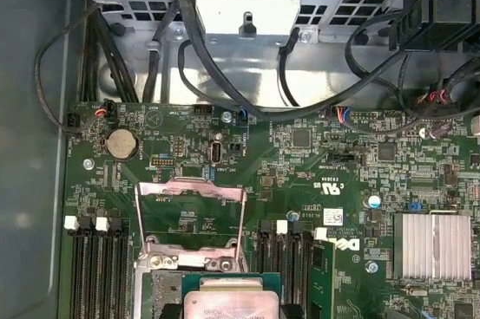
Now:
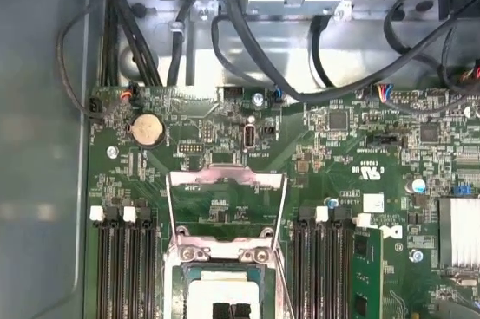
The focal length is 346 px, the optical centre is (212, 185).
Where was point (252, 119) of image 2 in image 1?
[219, 136]
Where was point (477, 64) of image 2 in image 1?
[431, 89]
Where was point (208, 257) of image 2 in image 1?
[176, 265]
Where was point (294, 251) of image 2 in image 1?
[257, 261]
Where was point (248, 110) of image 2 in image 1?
[217, 127]
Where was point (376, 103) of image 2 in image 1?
[337, 123]
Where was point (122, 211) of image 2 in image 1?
[95, 221]
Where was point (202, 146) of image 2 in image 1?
[173, 160]
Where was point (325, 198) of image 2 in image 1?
[288, 211]
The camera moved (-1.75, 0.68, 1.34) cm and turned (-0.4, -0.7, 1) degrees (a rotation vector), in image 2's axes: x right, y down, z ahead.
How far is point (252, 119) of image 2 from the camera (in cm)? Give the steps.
Same point in image 1: (219, 136)
Lens distortion: small
With the camera's turn undone = (219, 136) rotated by (0.4, 0.7, -1) degrees = (222, 133)
Shift in x = 222 - 252 = -30 px
Pixels from centre = 222 - 212 = 10 px
Depth = (focal length × move right - pixels from centre × move ahead) / shift = (346 × (-1.75) - 10 × 1.34) / (-30) = (-605.5 - 13.4) / (-30) = -618.9 / (-30) = 20.6 cm
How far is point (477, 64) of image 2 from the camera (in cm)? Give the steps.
Same point in image 1: (431, 89)
Lens distortion: small
With the camera's turn undone = (431, 89) rotated by (0.4, 0.7, -1) degrees = (436, 82)
Shift in x = 436 - 477 = -41 px
Pixels from centre = 436 - 212 = 224 px
Depth = (focal length × move right - pixels from centre × move ahead) / shift = (346 × (-1.75) - 224 × 1.34) / (-41) = (-605.5 - 300.16) / (-41) = -905.66 / (-41) = 22.1 cm
